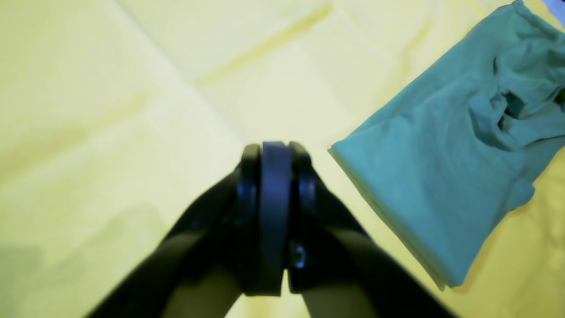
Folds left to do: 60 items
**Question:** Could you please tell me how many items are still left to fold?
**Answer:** 60 items

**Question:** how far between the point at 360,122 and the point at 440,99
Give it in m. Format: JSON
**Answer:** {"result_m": 0.109}

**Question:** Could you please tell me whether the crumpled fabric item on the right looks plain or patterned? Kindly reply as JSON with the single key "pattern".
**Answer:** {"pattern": "plain"}

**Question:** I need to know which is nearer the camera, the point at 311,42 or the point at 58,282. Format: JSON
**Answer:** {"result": "point at 58,282"}

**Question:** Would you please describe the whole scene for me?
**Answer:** A partly folded, crumpled piece of fabric, possibly a garment, lies towards the right on a broad, pale surface with faint creases. A dark gripper reaches in from the bottom edge, and the left side of the surface is empty apart from soft shadows.

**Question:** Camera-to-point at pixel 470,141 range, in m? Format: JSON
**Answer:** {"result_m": 0.377}

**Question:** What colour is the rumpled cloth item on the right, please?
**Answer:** Teal, a muted blue-green

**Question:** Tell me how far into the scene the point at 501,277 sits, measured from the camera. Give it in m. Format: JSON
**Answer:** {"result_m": 0.320}

